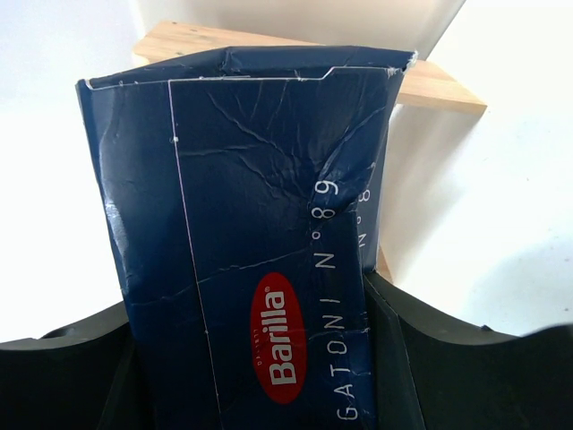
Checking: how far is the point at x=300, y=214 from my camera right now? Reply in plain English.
The distance from the camera to the point at x=300, y=214 is 8.4 cm.
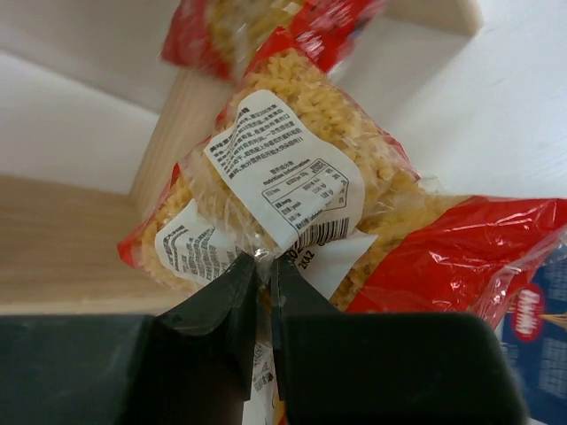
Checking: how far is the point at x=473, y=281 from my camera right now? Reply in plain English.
The distance from the camera to the point at x=473, y=281 is 11.9 cm.
